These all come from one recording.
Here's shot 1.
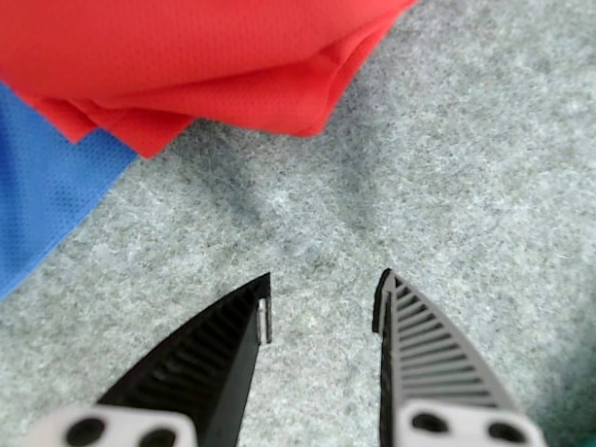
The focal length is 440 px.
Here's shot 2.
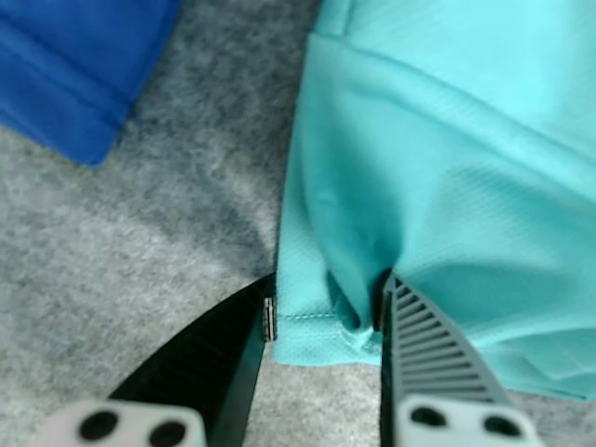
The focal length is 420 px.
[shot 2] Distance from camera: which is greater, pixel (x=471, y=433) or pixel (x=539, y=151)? Between pixel (x=471, y=433) and pixel (x=539, y=151), the greater distance from the camera belongs to pixel (x=539, y=151).
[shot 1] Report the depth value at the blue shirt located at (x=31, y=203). Relative to the camera, the blue shirt located at (x=31, y=203) sits at a depth of 11.7cm.
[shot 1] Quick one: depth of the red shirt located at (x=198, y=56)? Along the camera's viewing axis, the red shirt located at (x=198, y=56) is 7.6cm out.
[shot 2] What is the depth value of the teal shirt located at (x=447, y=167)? The camera is separated from the teal shirt located at (x=447, y=167) by 10.5cm.
